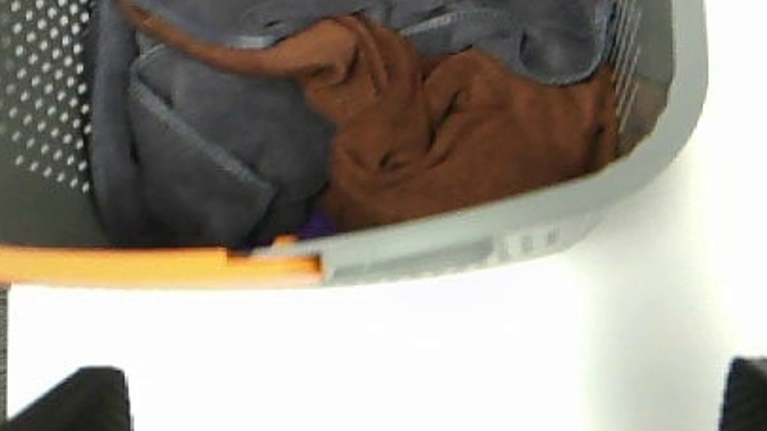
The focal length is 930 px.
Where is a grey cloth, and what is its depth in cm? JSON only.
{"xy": [210, 157], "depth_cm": 41.3}
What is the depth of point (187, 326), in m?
0.47
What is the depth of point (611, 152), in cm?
42.9
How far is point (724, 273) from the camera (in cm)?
44.4
